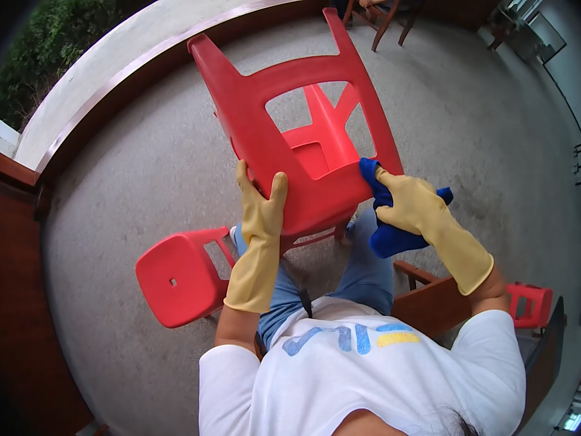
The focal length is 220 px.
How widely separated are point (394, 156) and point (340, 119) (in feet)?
1.012

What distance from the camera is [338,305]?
1.566 ft

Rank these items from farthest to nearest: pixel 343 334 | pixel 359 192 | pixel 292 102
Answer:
pixel 292 102 > pixel 359 192 > pixel 343 334

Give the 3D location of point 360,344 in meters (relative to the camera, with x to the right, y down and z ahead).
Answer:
(0.088, 0.163, 0.244)

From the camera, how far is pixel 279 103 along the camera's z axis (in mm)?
1297

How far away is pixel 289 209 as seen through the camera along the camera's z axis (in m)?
0.369

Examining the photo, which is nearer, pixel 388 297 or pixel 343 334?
pixel 343 334

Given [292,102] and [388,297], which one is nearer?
[388,297]

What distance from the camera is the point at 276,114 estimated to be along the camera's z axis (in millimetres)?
1271

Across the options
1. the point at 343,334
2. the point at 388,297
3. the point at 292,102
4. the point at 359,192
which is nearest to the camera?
the point at 343,334

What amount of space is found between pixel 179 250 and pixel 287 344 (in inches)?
20.95

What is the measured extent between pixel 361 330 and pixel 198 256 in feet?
1.844

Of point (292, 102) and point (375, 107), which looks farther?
point (292, 102)

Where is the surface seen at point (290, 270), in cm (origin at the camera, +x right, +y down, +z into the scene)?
(-0.2, 27.0, 113.8)

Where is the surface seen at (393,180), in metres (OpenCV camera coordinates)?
(0.160, -0.060, 0.321)

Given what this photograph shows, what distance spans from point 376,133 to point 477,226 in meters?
1.561

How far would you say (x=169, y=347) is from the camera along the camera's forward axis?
1.051 metres

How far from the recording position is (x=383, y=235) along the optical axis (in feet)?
1.155

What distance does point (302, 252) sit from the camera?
1144mm

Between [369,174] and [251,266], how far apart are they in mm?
250

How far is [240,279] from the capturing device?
360mm

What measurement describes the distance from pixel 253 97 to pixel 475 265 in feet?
1.496

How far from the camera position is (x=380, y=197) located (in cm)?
35.3
